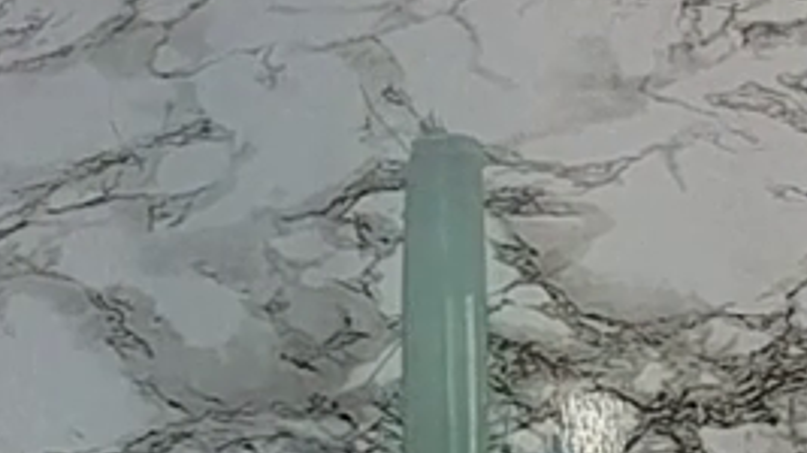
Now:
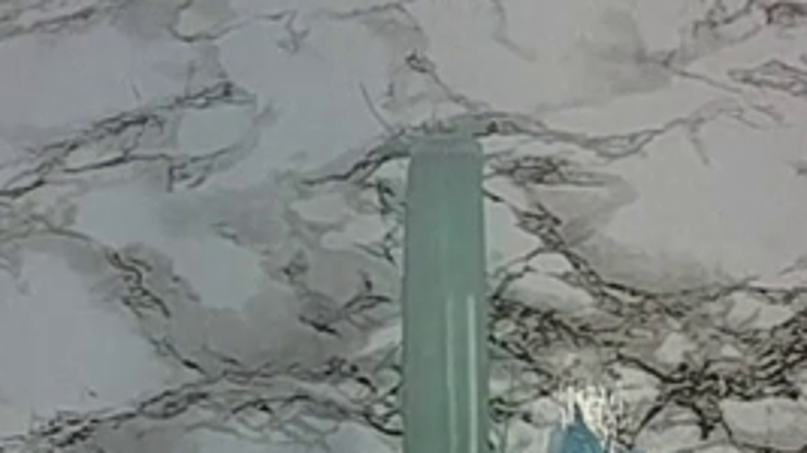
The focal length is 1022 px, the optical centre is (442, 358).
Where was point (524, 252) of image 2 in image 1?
[502, 284]
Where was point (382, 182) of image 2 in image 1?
[360, 217]
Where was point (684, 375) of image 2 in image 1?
[663, 404]
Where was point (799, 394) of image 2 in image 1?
[778, 419]
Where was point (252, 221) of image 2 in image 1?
[232, 260]
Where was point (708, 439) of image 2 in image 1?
out of view
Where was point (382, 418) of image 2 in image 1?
out of view
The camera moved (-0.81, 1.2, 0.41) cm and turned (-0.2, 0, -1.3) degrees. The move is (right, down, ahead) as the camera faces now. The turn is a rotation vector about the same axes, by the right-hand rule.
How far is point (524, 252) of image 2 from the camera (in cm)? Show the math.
Same point in image 1: (502, 284)
Lens distortion: small
Without the rotation = (502, 284) rotated by (0.2, 0, 1.3) degrees = (504, 282)
Parallax in y = 282 - 252 = 30 px
Pixels from centre = 282 - 358 = -76 px
Depth = (focal length * move down - pixels from centre * move ahead) / parallax = (1022 * 1.2 - (-76) * 0.41) / 30 = (1226.4 - (-31.16)) / 30 = 1257.56 / 30 = 41.9 cm
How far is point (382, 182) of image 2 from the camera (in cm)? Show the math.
Same point in image 1: (360, 217)
Lens distortion: small
Without the rotation = (360, 217) rotated by (0.2, 0, 1.3) degrees = (363, 212)
Parallax in y = 212 - 182 = 30 px
Pixels from centre = 212 - 358 = -146 px
Depth = (focal length * move down - pixels from centre * move ahead) / parallax = (1022 * 1.2 - (-146) * 0.41) / 30 = (1226.4 - (-59.86)) / 30 = 1286.26 / 30 = 42.9 cm
